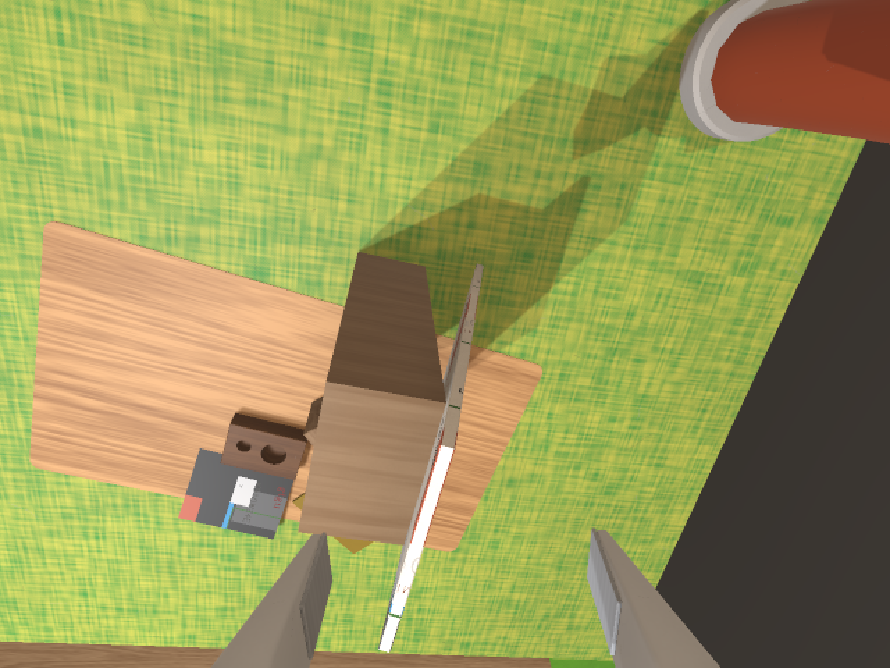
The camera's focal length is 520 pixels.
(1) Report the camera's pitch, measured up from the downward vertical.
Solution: 25°
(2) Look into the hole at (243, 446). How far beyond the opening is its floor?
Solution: 0.007 metres
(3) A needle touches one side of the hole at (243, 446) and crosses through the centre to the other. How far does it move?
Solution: 0.012 metres
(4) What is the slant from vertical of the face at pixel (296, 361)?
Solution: 90°
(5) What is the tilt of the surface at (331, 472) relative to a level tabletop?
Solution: 0°
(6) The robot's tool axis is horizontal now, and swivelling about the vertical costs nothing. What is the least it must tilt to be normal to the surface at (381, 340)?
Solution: 0°
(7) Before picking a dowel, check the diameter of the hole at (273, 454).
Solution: 0.021 metres
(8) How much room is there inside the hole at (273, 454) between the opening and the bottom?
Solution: 0.011 metres
